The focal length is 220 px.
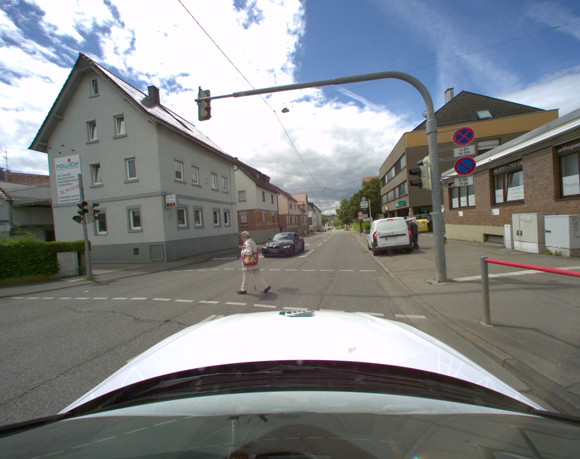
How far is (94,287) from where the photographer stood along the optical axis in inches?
293

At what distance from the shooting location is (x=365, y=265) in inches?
340

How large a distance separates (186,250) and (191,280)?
856 centimetres

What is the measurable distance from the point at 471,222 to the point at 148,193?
19044 mm

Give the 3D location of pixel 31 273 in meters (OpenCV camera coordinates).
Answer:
(-10.42, 1.76, 8.60)

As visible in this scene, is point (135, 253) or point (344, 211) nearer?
point (135, 253)

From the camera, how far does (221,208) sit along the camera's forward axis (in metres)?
19.5

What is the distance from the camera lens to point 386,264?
8.28 metres

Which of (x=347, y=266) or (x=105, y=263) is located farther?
(x=105, y=263)

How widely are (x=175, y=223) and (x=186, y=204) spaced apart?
1.79 m

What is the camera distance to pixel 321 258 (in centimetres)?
1145

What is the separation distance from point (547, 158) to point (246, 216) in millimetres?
25225

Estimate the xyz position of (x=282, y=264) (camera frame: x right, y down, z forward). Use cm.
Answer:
(-56, 163, 1004)

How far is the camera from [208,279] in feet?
23.8

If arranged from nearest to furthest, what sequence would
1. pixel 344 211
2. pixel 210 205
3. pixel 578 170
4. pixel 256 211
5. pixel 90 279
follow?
pixel 578 170 < pixel 90 279 < pixel 210 205 < pixel 256 211 < pixel 344 211

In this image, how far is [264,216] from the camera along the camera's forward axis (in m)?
29.7

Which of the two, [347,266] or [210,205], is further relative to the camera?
[210,205]

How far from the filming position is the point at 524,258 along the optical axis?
6.93 metres

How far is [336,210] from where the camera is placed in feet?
251

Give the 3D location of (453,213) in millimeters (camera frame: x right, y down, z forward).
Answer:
(10532, -944, 14340)

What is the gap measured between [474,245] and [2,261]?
2015 centimetres

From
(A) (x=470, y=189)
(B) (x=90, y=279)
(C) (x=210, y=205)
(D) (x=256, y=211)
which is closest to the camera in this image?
(B) (x=90, y=279)

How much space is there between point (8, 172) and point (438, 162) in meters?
58.0
